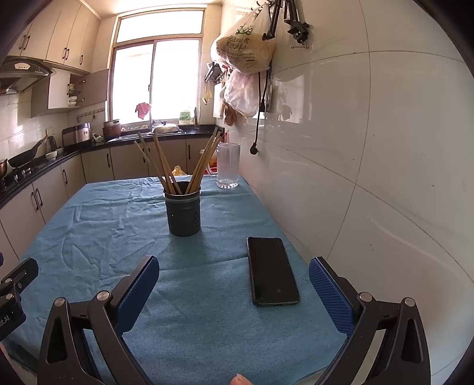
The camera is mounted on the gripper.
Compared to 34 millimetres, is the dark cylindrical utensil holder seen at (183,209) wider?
Yes
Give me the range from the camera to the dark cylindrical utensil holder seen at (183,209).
355 millimetres
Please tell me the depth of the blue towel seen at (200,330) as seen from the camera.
201 millimetres
